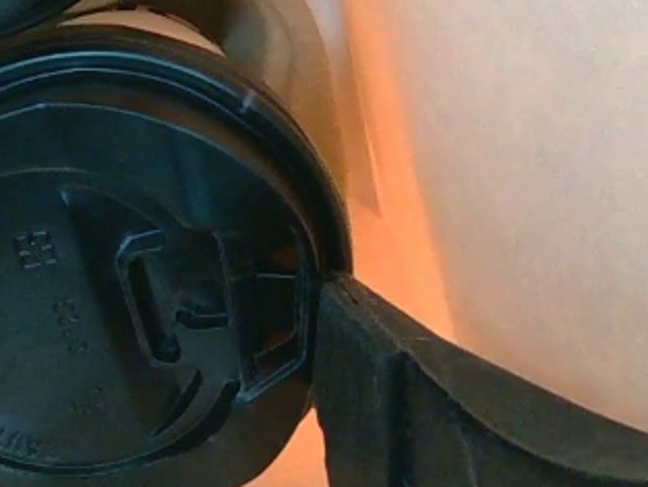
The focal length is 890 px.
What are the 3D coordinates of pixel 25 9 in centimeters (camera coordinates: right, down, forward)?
(-4.3, -3.4, 12.3)

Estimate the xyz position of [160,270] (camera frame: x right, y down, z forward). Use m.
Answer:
(-0.025, 0.004, 0.134)

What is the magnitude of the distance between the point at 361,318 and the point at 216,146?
0.032 m

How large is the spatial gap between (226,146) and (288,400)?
4.3cm

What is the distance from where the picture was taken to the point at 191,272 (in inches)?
5.29

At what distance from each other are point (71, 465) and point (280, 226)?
0.054 meters

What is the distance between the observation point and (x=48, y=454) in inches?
5.69

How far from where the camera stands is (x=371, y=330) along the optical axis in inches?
4.55

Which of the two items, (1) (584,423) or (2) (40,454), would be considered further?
(2) (40,454)

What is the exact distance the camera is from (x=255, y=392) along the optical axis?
14.4 centimetres

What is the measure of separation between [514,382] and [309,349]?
4.5cm

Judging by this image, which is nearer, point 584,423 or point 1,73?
point 584,423

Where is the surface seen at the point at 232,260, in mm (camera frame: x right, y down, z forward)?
(-14, 2, 135)

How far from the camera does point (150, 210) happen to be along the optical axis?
0.130 m

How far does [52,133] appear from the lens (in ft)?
0.410

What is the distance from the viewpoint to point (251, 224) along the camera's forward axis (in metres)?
0.134

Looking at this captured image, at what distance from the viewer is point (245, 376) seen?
0.466ft

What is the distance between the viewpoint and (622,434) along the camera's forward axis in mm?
88

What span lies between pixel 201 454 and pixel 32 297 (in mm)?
38
